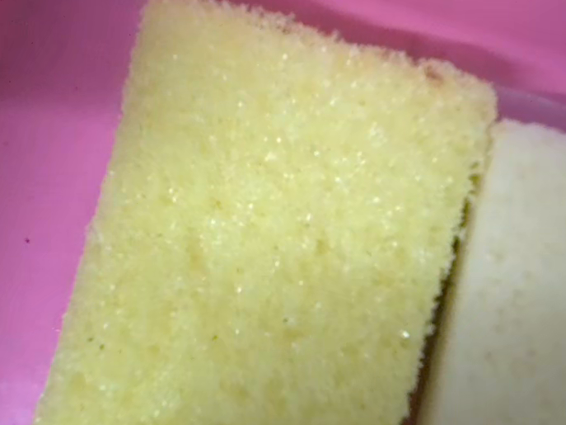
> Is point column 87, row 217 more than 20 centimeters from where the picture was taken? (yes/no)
no
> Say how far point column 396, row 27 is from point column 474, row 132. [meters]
~0.031 meters
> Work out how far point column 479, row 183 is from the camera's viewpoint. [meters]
~0.105 meters
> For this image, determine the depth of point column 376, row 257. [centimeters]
~10.3 centimeters
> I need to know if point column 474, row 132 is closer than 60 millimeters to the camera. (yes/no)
no
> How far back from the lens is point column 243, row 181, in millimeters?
~104 millimeters
